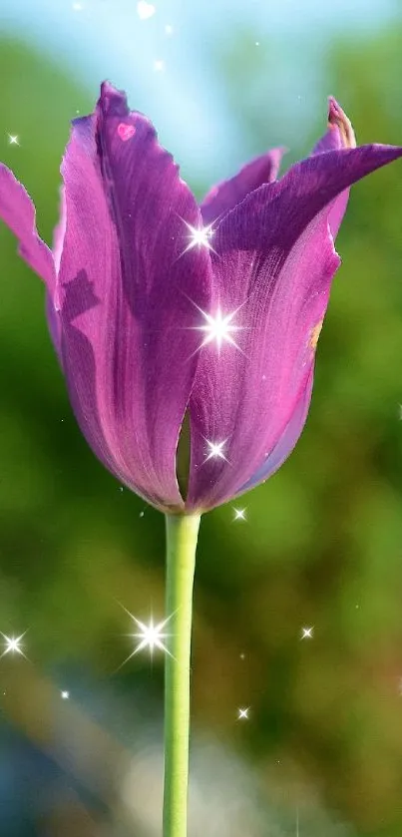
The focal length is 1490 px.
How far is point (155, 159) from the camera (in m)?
0.213
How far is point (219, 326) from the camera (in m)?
0.222
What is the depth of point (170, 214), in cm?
21.7
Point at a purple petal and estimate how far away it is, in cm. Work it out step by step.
Location: (129, 296)
Opposite edges: (108, 84), (150, 500)
Size in pixels = sqrt((150 - 108)**2 + (500 - 84)**2) = 418 px
True size ~ 6.2 cm
Depth = focal length * true size / size in pixels = 1490 * 6.2 / 418 = 22.1 cm
